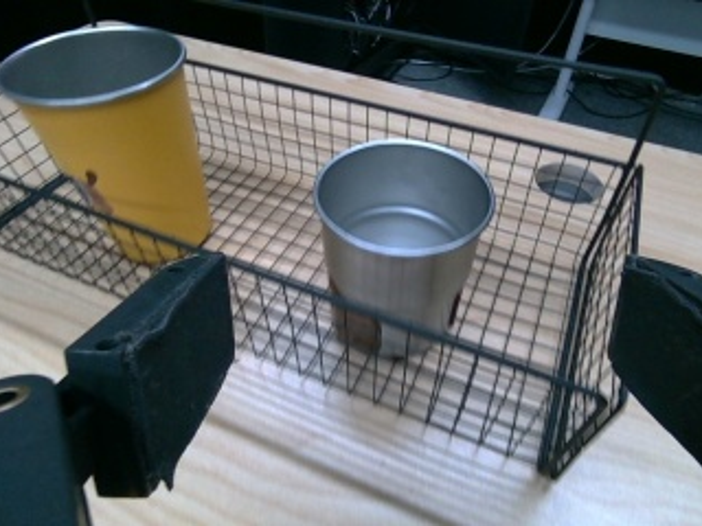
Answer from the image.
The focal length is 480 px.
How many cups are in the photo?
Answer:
There are two cups.
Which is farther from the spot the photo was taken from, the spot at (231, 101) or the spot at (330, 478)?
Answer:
The spot at (231, 101).
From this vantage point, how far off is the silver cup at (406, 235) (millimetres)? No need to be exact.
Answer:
~242 millimetres.
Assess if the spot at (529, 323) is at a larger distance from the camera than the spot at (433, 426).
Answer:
Yes.
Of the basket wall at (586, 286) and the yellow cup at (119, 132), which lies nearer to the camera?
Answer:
The yellow cup.
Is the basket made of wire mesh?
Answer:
Yes, it's black wire mesh.
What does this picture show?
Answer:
A black wire basket on a light wooden table holds a yellow cup and a silver metal cup, with dark gripper fingers in the foreground.
